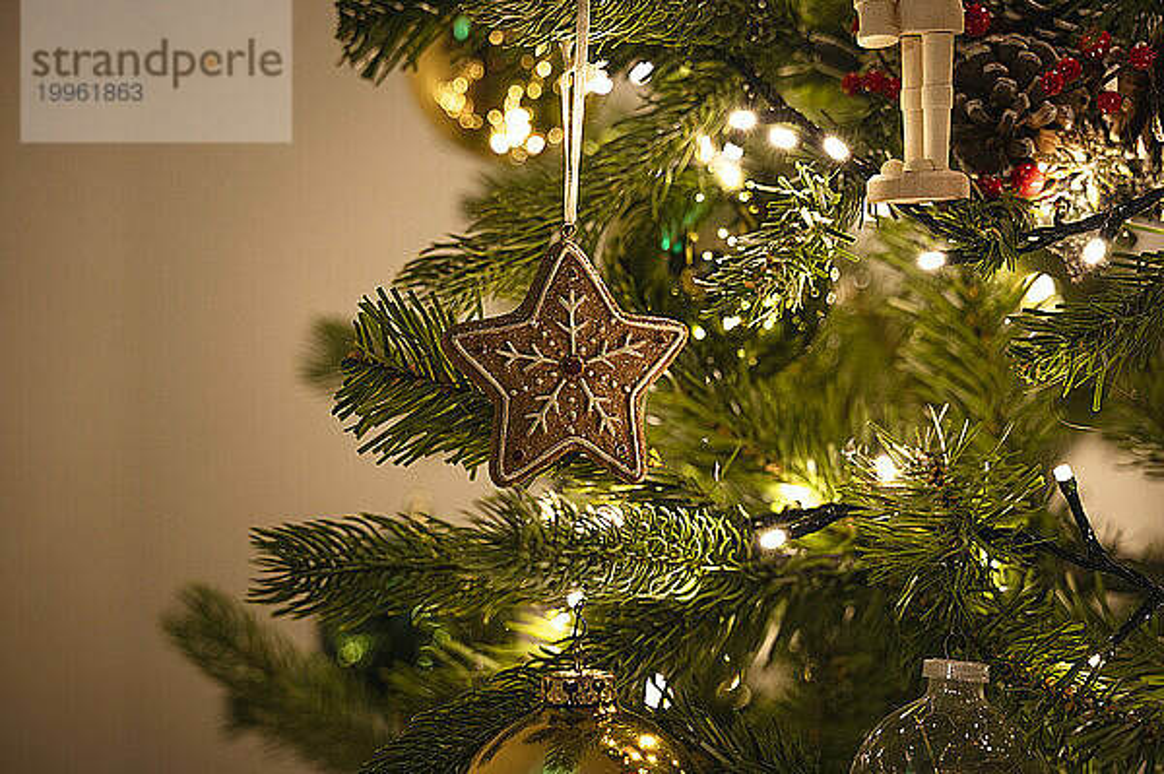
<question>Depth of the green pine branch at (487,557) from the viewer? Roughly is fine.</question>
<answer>70 cm.</answer>
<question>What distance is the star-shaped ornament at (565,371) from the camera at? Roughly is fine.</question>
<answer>69 cm.</answer>
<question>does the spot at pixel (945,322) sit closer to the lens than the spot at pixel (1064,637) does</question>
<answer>No.</answer>
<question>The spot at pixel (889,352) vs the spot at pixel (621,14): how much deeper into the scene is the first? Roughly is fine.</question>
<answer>19 cm.</answer>
